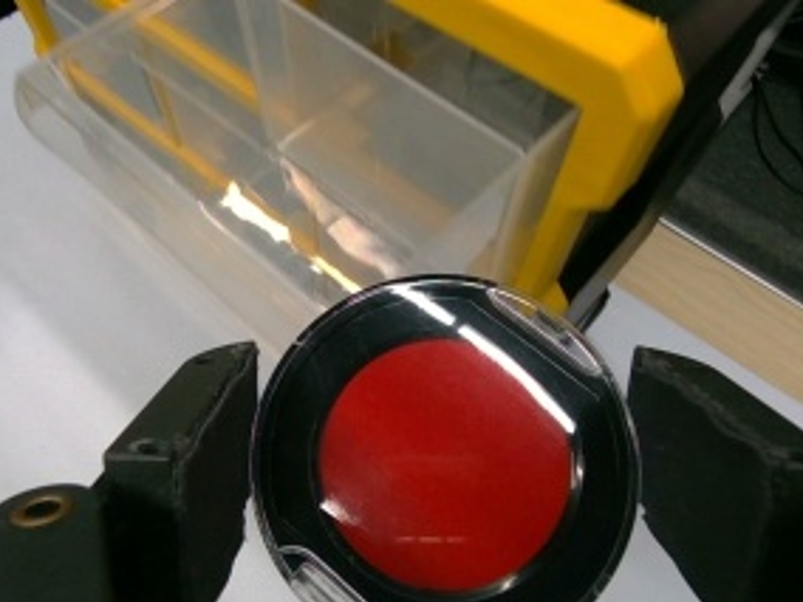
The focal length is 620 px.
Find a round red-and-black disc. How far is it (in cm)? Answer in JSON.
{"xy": [448, 467], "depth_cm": 8.0}
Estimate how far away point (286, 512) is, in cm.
7.9
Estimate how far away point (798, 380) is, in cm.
46.9
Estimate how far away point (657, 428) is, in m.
0.088
